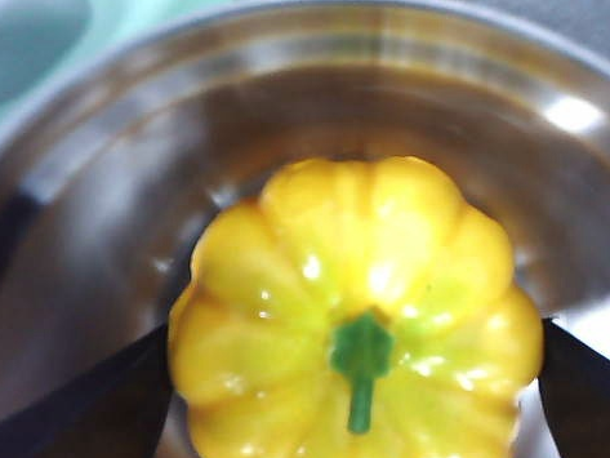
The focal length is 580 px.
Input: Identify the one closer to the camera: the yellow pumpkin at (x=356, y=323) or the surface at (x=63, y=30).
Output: yellow pumpkin at (x=356, y=323)
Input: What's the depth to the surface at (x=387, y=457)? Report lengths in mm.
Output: 97
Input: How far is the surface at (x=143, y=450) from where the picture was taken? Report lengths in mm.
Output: 110
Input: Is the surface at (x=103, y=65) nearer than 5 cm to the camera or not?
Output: No
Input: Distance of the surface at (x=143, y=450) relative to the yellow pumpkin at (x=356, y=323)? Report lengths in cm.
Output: 4.6
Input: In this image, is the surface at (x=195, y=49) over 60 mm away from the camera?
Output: Yes
